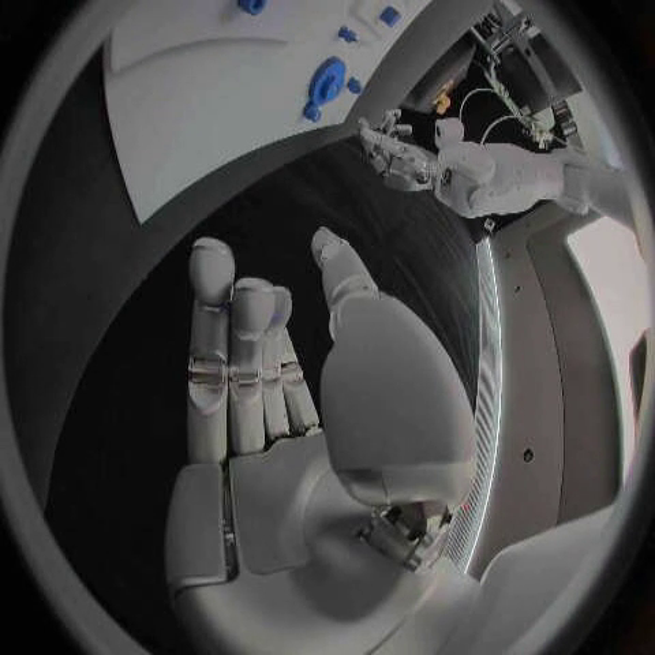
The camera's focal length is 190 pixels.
### I'd like the distance from the camera to the spot at <261, 133>.
16.5 centimeters

### Which object has the greater depth, the spot at <183, 187> or the spot at <272, 135>?
the spot at <272, 135>

### Estimate the camera's range to the spot at <186, 173>.
12.1 centimeters

### Is the spot at <176, 173> nearer to the point the photo was taken from than the spot at <238, 156>?
yes

### What's the depth of the spot at <202, 197> in this frame?
17.2 centimeters

